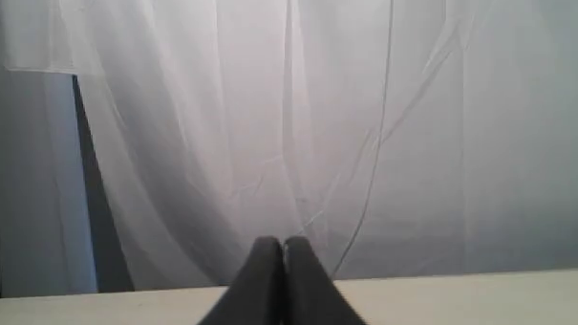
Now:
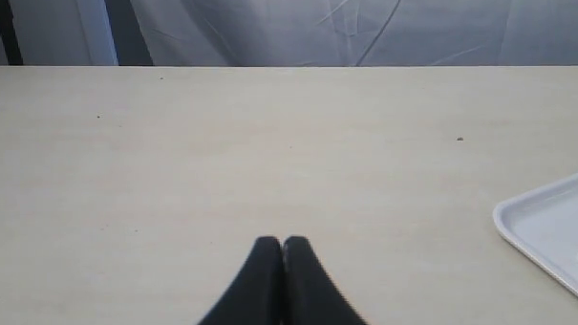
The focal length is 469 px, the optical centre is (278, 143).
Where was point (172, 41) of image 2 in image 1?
[152, 260]
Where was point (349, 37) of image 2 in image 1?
[321, 250]
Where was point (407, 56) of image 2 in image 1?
[378, 266]
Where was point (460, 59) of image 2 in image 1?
[428, 267]
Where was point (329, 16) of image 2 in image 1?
[300, 232]
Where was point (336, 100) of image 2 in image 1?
hidden
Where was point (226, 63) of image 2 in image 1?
[204, 279]
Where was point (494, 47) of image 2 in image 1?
[457, 255]
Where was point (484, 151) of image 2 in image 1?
out of view
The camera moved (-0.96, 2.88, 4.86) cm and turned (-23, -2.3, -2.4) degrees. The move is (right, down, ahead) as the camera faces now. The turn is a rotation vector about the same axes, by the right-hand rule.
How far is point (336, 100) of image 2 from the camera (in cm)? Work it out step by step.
Same point in image 1: hidden, so can't triangulate
Depth ~ 58.6 cm
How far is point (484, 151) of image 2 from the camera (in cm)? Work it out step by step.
Same point in image 1: out of view, so can't triangulate
Depth ~ 48.3 cm
